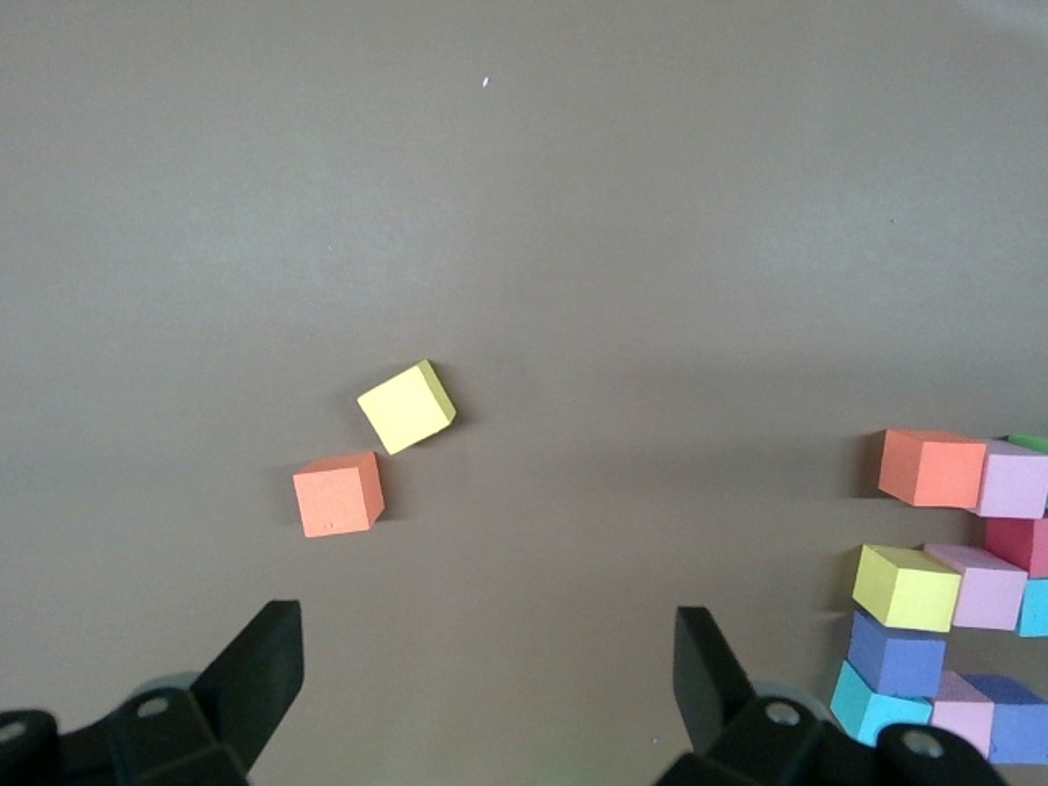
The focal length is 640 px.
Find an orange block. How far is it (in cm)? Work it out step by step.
Location: (336, 487)
Edge pixels: (299, 502), (381, 487)
Size in the image = sqrt((381 - 299)^2 + (502 - 487)^2) = 83 px
Actual size ≈ 7.5 cm
Distance = focal length * actual size / size in the image = 640 * 7.5 / 83 = 57.8 cm
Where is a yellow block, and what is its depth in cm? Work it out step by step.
Location: (410, 408)
Edge pixels: (374, 427), (443, 389)
Size in the image = sqrt((443 - 374)^2 + (427 - 389)^2) = 79 px
Actual size ≈ 6.9 cm
Distance = focal length * actual size / size in the image = 640 * 6.9 / 79 = 55.9 cm
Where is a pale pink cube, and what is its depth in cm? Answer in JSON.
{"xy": [991, 582], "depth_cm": 59.1}
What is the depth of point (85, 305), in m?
0.597
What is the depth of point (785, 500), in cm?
63.8
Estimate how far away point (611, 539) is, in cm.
64.2
